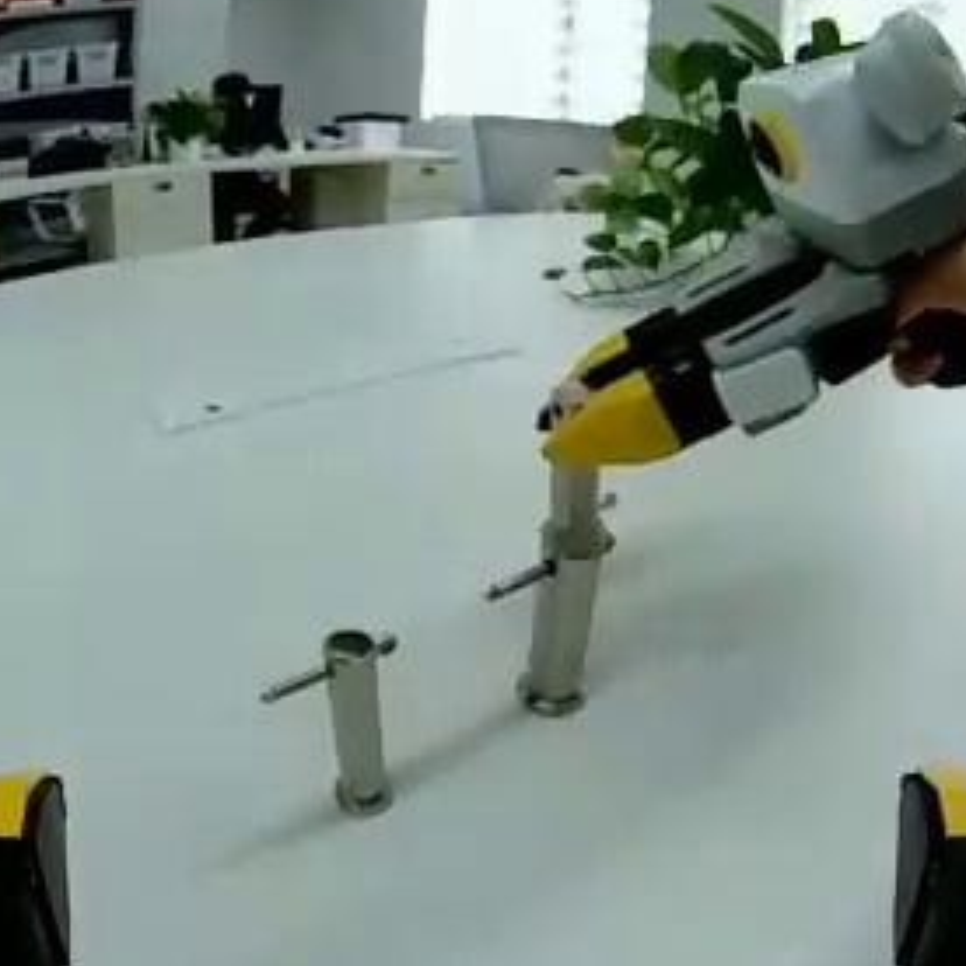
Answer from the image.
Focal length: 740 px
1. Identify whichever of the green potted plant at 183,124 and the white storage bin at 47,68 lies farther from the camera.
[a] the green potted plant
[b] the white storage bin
b
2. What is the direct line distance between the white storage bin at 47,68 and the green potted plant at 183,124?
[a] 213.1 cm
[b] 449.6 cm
a
